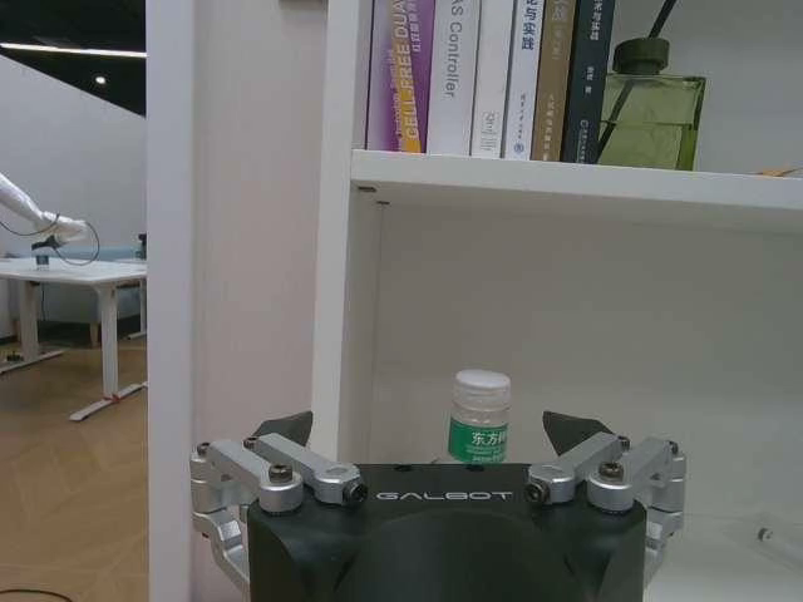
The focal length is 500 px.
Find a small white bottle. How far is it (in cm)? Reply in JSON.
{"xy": [482, 418], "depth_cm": 32.8}
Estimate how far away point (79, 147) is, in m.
3.871
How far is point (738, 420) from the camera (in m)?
0.549
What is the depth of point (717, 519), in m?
0.559
